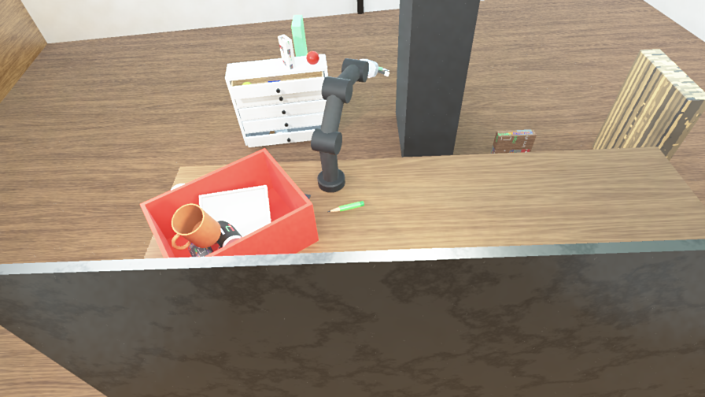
Prompt: Along the viewing direction, how far away is the surface at column 312, row 155? Report lengths in metres. Answer in a sentence.
Response: The scene depth at the surface at column 312, row 155 is 2.74m.

Prompt: Along the viewing direction, how far away is the surface at column 396, row 131? Report lengths in metres. Answer in a sentence.
Response: The scene depth at the surface at column 396, row 131 is 2.87m.

Prompt: Along the viewing direction, how far away is the tray @ column 239, row 208? Report lengths in metres. Tell me briefly.
Response: The scene depth at the tray @ column 239, row 208 is 1.25m.

Prompt: Along the viewing direction, how far away is the marker @ column 348, row 206? Report lengths in metres. Tell me briefly.
Response: The scene depth at the marker @ column 348, row 206 is 1.35m.

Prompt: Along the viewing direction, how far away is the surface at column 406, row 282? Report lengths in metres. Answer in a sentence.
Response: The scene depth at the surface at column 406, row 282 is 0.68m.

